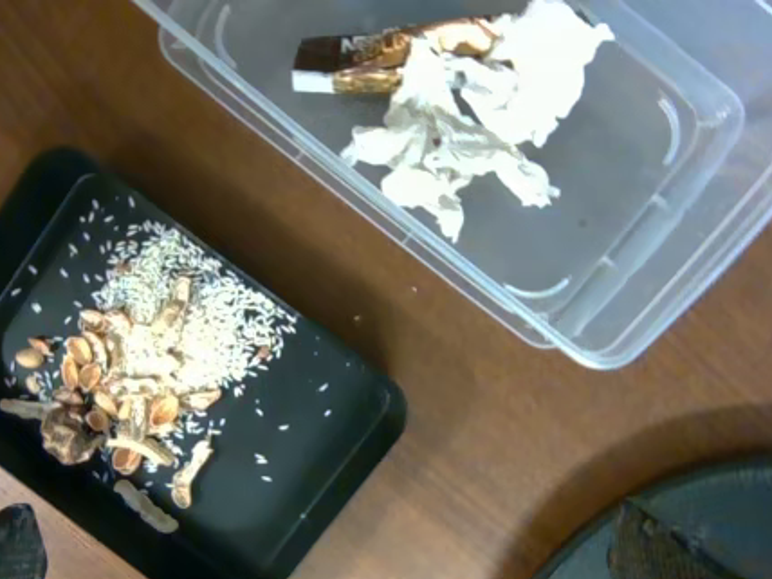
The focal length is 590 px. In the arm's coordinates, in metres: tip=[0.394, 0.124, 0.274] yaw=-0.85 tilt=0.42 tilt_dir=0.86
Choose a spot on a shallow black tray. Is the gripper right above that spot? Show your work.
Shallow black tray: pixel (224, 561)
Going straight down, the gripper lands at: (358, 364)
Offset right in the picture ≈ -0.088 m
Offset up in the picture ≈ -0.135 m
Picture right, in the arm's axes = (cos(yaw), sin(yaw)) = (cos(-0.85), sin(-0.85)) = (0.660, -0.751)
Picture up, in the arm's axes = (-sin(yaw), cos(yaw)) = (0.751, 0.660)
Move = offset right × picture right + offset up × picture up = -0.088 × (0.660, -0.751) + (-0.135) × (0.751, 0.660) = (-0.159, -0.023) m
Goal = tip + move = (0.394, 0.124) + (-0.159, -0.023) = (0.235, 0.101) m
Length of the move = √((-0.159)² + (-0.023)²) = 0.161 m
Lined up (within 0.02 m)? 0.161 ≥ 0.02, so no
